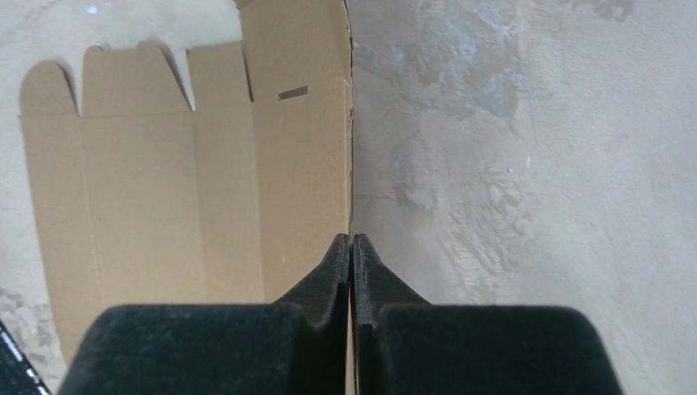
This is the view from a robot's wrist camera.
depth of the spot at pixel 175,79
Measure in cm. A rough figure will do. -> 25 centimeters
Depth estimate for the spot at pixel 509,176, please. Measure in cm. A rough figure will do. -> 23 centimeters
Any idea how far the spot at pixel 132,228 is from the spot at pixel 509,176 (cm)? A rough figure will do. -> 28 centimeters
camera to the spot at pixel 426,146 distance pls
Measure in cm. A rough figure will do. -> 23 centimeters
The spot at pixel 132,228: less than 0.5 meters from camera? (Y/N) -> Y
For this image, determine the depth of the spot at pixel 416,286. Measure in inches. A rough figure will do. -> 10 inches
